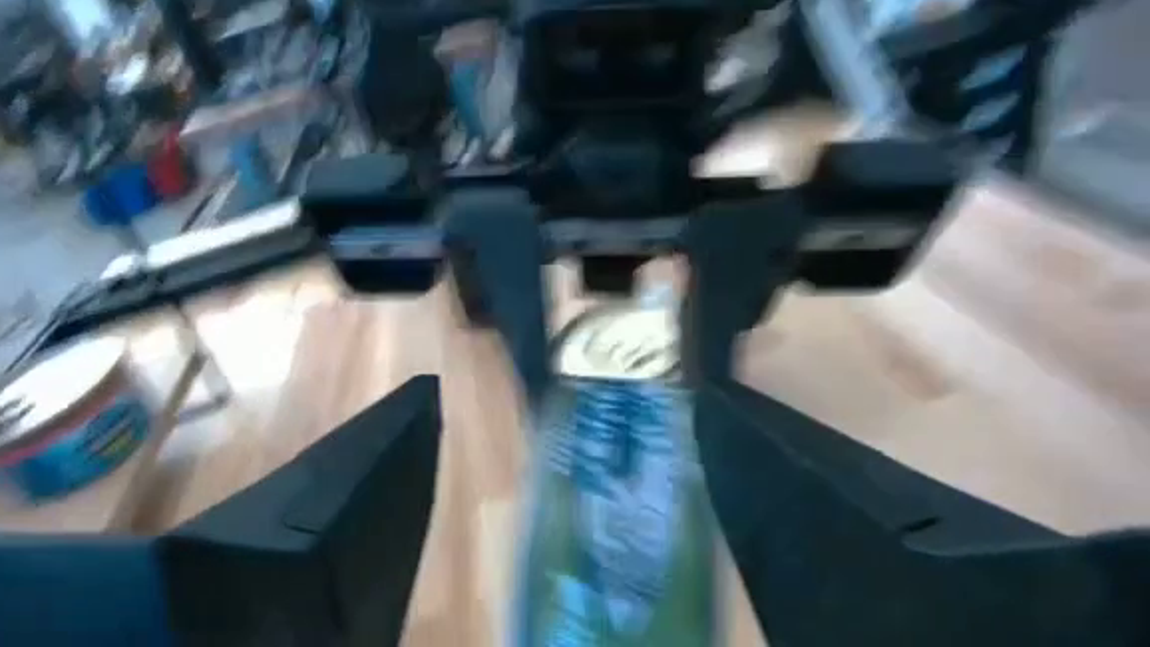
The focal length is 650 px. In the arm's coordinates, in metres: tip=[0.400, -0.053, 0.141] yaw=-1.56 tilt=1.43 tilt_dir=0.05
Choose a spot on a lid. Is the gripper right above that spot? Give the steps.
Lid: pixel (60, 381)
Where the gripper would land: (591, 454)
Error right in the picture ≈ -0.268 m
Error up in the picture ≈ 0.177 m
Picture right, in the arm's axes = (cos(yaw), sin(yaw)) = (cos(-1.56), sin(-1.56)) = (0.011, -1.000)
Picture up, in the arm's axes = (-sin(yaw), cos(yaw)) = (1.000, 0.011)
Move = error right × picture right + error up × picture up = -0.268 × (0.011, -1.000) + 0.177 × (1.000, 0.011) = (0.174, 0.270) m
Target = tip + move = (0.400, -0.053) + (0.174, 0.270) = (0.574, 0.217) m
Length of the move = √(0.174² + 0.270²) = 0.321 m
Lined up (within 0.02 m)? 0.321 ≥ 0.02, so no
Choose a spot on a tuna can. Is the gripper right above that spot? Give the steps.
Tuna can: pixel (50, 434)
Where the gripper would land: (591, 454)
Error right in the picture ≈ -0.256 m
Error up in the picture ≈ 0.144 m
Picture right, in the arm's axes = (cos(yaw), sin(yaw)) = (cos(-1.56), sin(-1.56)) = (0.011, -1.000)
Picture up, in the arm's axes = (-sin(yaw), cos(yaw)) = (1.000, 0.011)
Move = error right × picture right + error up × picture up = -0.256 × (0.011, -1.000) + 0.144 × (1.000, 0.011) = (0.141, 0.258) m
Target = tip + move = (0.400, -0.053) + (0.141, 0.258) = (0.541, 0.205) m
Length of the move = √(0.141² + 0.258²) = 0.294 m
Lined up (within 0.02 m)? 0.294 ≥ 0.02, so no
